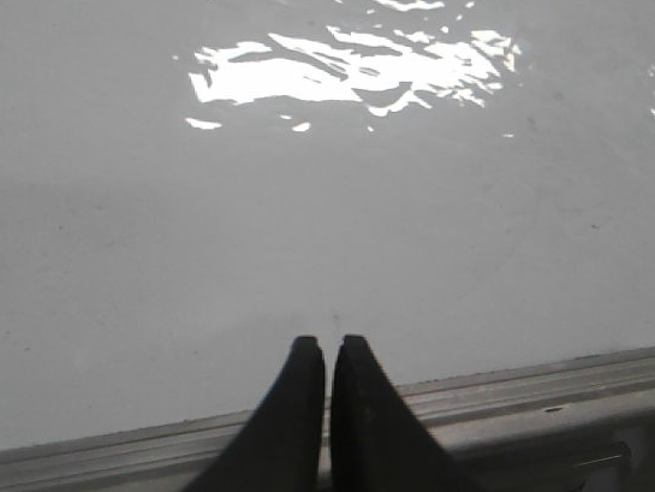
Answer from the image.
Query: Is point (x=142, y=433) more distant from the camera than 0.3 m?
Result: no
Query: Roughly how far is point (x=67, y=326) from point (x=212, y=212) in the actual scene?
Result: 0.050 m
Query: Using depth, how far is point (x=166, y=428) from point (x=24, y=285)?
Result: 0.055 m
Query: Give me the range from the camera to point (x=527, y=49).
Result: 0.198 m
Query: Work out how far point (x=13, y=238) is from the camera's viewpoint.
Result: 0.166 m
